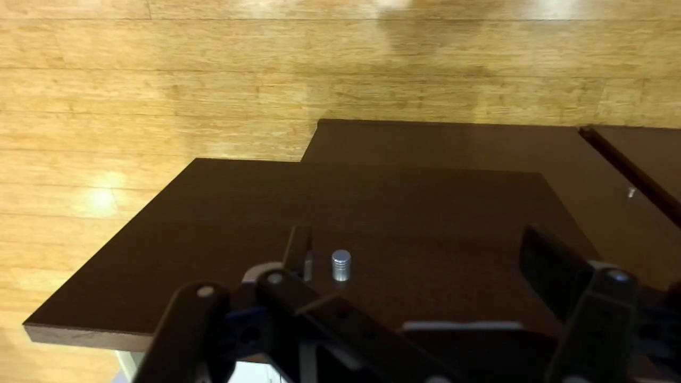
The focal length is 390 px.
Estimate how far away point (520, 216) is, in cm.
30.8
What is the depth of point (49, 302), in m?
0.235
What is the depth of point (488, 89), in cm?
105.1
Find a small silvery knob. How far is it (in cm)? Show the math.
Pixel: (341, 264)
Edges: (341, 249), (341, 282)
Size in the image = 282 - 249 = 33 px
True size ~ 2.1 cm
Depth = focal length * true size / size in the image = 390 * 2.1 / 33 = 24.8 cm
